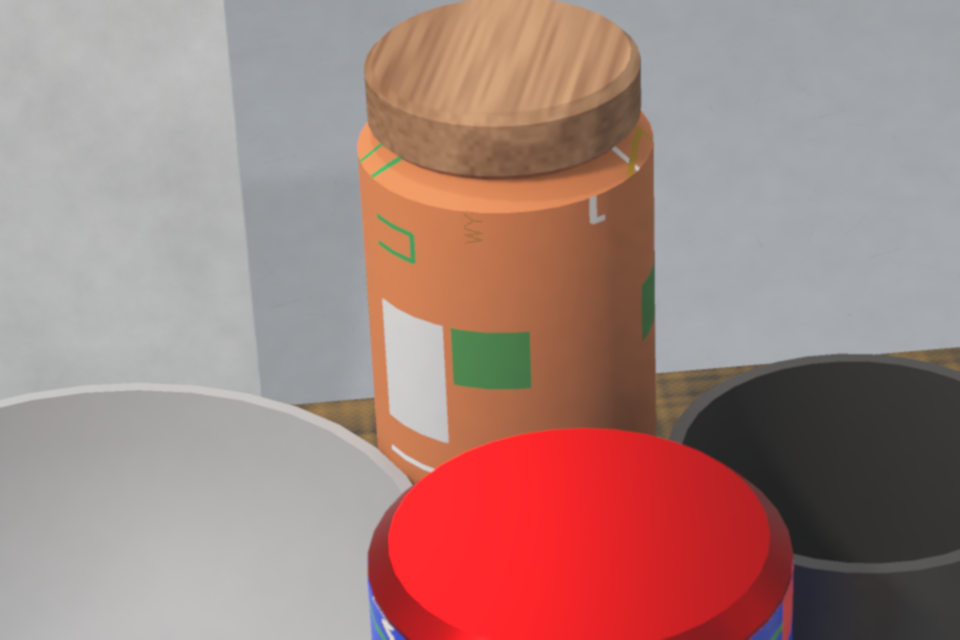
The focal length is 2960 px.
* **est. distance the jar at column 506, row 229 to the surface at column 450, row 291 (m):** 0.020
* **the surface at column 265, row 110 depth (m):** 2.894
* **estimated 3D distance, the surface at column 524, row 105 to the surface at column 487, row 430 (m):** 0.073
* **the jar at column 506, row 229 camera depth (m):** 0.587
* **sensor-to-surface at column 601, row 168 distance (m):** 0.592
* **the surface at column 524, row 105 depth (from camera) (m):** 0.580
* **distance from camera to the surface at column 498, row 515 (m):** 0.518
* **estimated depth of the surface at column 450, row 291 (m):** 0.597
